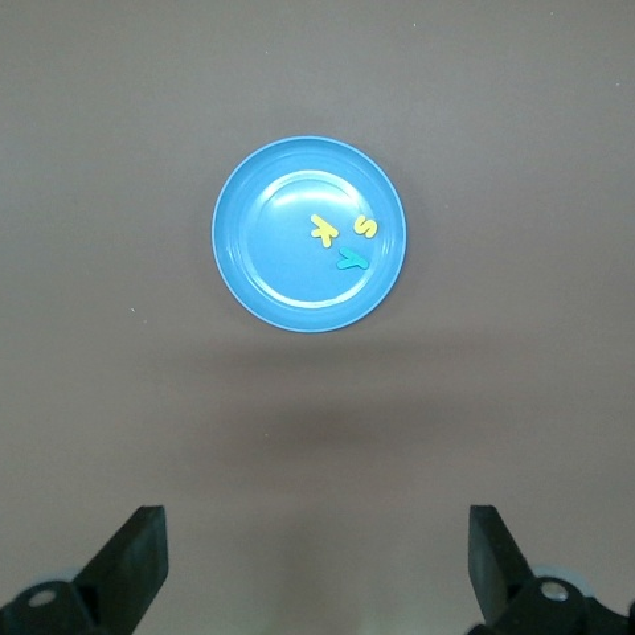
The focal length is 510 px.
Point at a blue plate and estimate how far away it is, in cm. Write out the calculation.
Position in the image: (308, 218)
Edges: (308, 136), (308, 331)
Apparent span = 331 - 136 = 195 px
Real span ≈ 19.7 cm
Depth = focal length * real span / apparent span = 510 * 19.7 / 195 = 51.5 cm
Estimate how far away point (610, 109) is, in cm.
52.3
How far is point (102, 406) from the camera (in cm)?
57.7
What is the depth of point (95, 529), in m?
0.605
